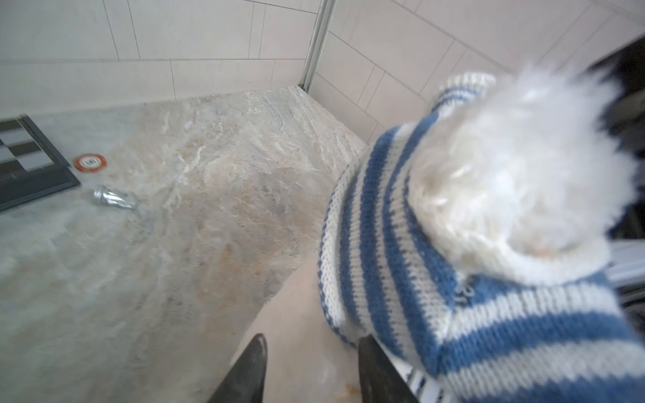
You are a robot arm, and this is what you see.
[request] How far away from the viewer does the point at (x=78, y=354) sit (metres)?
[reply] 0.22 metres, roughly.
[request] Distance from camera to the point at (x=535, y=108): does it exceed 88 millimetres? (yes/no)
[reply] no
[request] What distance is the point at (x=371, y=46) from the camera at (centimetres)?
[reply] Close to 71 centimetres.
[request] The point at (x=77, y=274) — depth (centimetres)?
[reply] About 27 centimetres.
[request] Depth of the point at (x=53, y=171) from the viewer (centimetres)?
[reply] I'd say 30 centimetres.
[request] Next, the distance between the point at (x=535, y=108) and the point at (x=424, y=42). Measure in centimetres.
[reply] ~71 centimetres
